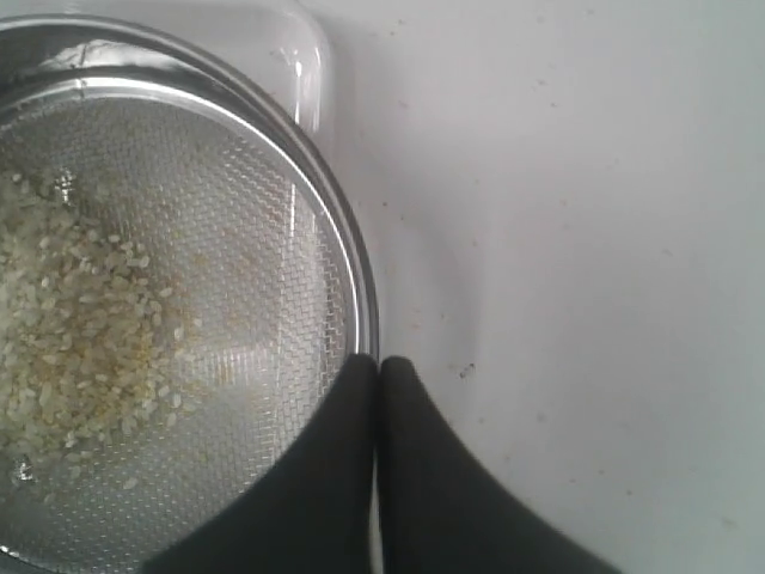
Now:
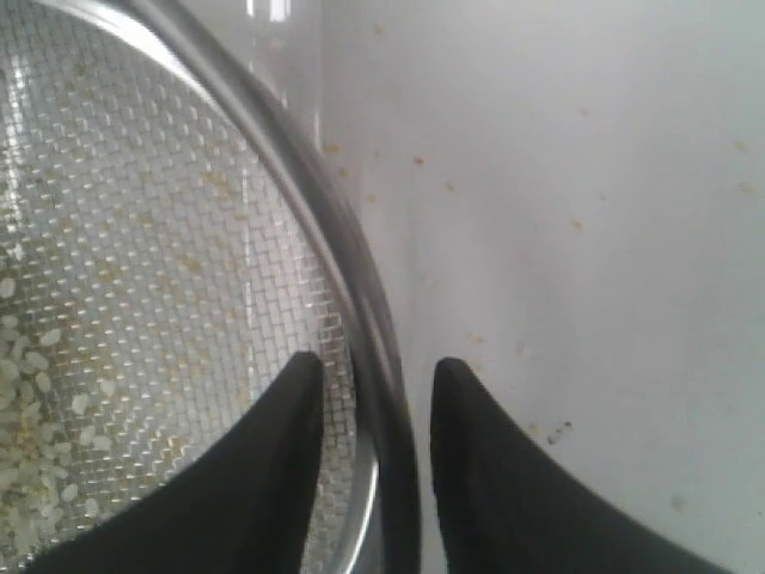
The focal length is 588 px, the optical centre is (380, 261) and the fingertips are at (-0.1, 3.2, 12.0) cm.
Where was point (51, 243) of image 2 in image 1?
[167, 242]
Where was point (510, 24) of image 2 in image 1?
[437, 133]
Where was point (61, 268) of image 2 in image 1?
[169, 256]
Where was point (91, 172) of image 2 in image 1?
[196, 200]
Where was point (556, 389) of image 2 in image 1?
[464, 343]
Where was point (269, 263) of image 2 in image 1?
[294, 257]
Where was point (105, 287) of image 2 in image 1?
[194, 268]
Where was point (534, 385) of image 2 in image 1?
[451, 340]
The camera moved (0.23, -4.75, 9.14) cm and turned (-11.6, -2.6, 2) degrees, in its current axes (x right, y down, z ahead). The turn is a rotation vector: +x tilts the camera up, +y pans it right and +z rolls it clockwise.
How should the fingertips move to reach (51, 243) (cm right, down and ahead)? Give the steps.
Same point in image 1: (167, 242)
Lens distortion: small
Without the rotation = (167, 242) rotated by (11.6, 2.6, -2) degrees = (189, 129)
Disparity in x = 189 - 51 = 138 px
Pixels from centre = 189 - 380 = -191 px
Depth = (focal length * move right - pixels from centre * move ahead) / disparity = (588 * 0.23 - (-191) * 9.14) / 138 = (135.24 - (-1745.74)) / 138 = 1880.98 / 138 = 13.6 cm
Right of the camera = (x - centre x) * depth / focal length = (51 - 380) * 13.6 / 588 = -7.6 cm
Down from the camera = (y - centre y) * depth / focal length = (243 - 261) * 13.6 / 588 = -0.4 cm
From the fingertips = (right, down, depth) - fingertips = (-7.6, -0.4, 13.6) - (-0.1, 3.2, 12.0) = (-7.5, -3.6, 1.6) cm
Would the fingertips close on that exact spot? no
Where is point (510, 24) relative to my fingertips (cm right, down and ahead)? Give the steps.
Same point in image 1: (437, 133)
Lens distortion: small
Without the rotation = (437, 133) rotated by (11.6, 2.6, -2) degrees = (462, -3)
Disparity in x = 462 - 510 = -48 px
Pixels from centre = 462 - 380 = 82 px
Depth = (focal length * move right - pixels from centre * move ahead) / disparity = (588 * 0.23 - 82 * 9.14) / (-48) = (135.24 - 749.48) / (-48) = -614.24 / (-48) = 12.8 cm
Right of the camera = (x - centre x) * depth / focal length = (510 - 380) * 12.8 / 588 = 2.8 cm
Down from the camera = (y - centre y) * depth / focal length = (24 - 261) * 12.8 / 588 = -5.2 cm
From the fingertips = (right, down, depth) - fingertips = (2.8, -5.2, 12.8) - (-0.1, 3.2, 12.0) = (2.9, -8.4, 0.8) cm
Would the fingertips close on that exact spot? no
